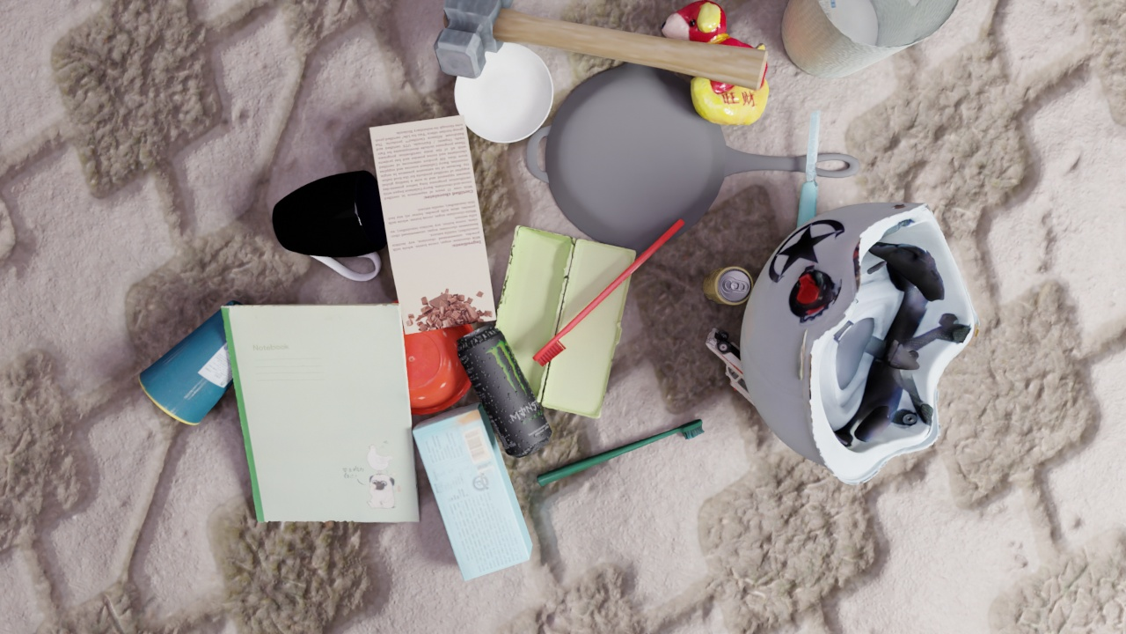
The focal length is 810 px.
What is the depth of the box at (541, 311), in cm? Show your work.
Edges: (581, 239), (545, 408)
Real span across the view ~ 18.5 cm
Apparent span = sqrt((581 - 545)**2 + (408 - 239)**2) = 173 px
Depth = focal length * real span / apparent span = 810 * 18.5 / 173 = 86.6 cm
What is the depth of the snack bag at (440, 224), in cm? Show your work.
Edges: (415, 121), (448, 328)
Real span across the view ~ 21.6 cm
Apparent span = sqrt((448 - 415)**2 + (328 - 121)**2) = 210 px
Depth = focal length * real span / apparent span = 810 * 21.6 / 210 = 83.3 cm
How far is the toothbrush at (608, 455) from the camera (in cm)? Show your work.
Edges: (537, 483), (702, 425)
Real span across the view ~ 19.0 cm
Apparent span = sqrt((702 - 537)**2 + (483 - 425)**2) = 175 px
Depth = focal length * real span / apparent span = 810 * 19.0 / 175 = 87.9 cm
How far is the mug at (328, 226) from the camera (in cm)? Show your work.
Edges: (272, 225), (384, 225)
Real span across the view ~ 11.8 cm
Apparent span = 384 - 272 = 112 px
Depth = focal length * real span / apparent span = 810 * 11.8 / 112 = 85.3 cm
